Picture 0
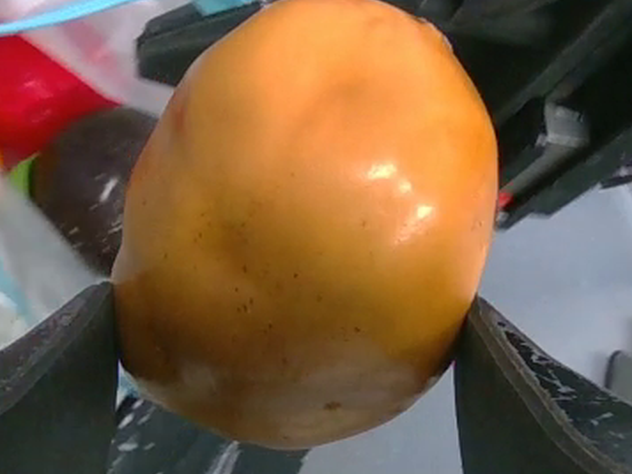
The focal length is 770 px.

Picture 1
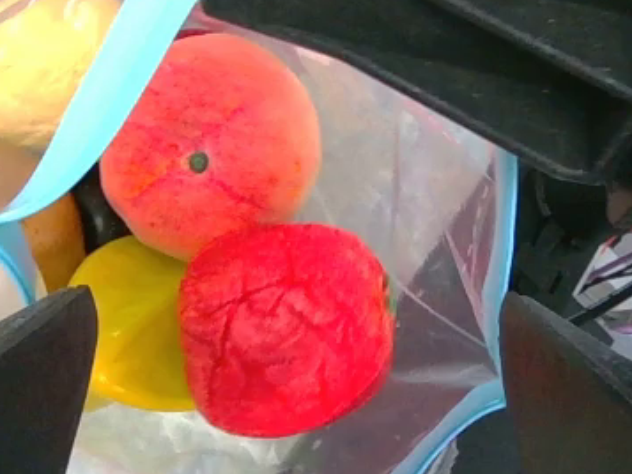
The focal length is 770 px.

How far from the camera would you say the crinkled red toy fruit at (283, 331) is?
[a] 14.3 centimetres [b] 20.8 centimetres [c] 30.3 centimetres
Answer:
b
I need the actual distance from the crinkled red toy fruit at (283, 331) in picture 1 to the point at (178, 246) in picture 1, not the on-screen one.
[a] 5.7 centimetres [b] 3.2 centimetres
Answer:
a
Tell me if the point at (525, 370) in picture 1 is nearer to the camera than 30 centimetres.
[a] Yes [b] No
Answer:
a
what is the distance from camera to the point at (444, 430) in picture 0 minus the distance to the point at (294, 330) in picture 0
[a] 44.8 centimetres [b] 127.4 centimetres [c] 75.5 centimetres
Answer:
a
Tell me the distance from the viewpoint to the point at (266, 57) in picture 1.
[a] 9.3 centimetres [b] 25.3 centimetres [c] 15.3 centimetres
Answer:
b
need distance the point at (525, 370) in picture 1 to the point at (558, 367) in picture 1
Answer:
2.0 centimetres
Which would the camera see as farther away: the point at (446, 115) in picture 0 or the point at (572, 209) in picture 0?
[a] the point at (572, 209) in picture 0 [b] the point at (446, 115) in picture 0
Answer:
a
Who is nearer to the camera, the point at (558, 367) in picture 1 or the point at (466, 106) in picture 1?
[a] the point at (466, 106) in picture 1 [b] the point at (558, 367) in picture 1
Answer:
b
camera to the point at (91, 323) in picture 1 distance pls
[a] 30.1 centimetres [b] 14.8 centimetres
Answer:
b
